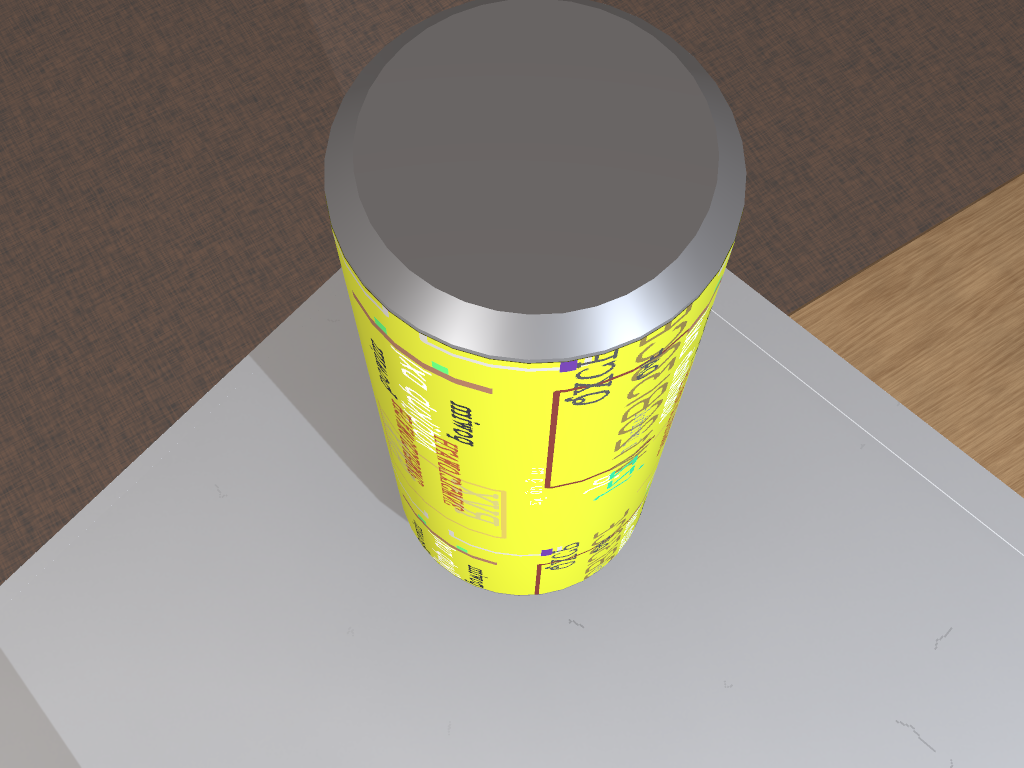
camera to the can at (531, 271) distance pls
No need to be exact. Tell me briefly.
The can at (531, 271) sits about 15 cm away.
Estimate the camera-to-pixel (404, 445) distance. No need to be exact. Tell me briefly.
Close to 21 cm.
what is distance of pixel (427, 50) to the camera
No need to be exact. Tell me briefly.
Roughly 17 cm.
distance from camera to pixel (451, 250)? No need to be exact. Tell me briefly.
About 16 cm from the camera.
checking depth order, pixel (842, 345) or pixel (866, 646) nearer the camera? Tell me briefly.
Pixel (866, 646) is closer.
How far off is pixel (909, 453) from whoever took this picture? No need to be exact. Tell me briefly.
29 cm or so.
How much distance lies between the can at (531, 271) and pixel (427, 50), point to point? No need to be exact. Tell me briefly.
Roughly 3 cm.
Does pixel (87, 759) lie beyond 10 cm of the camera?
yes
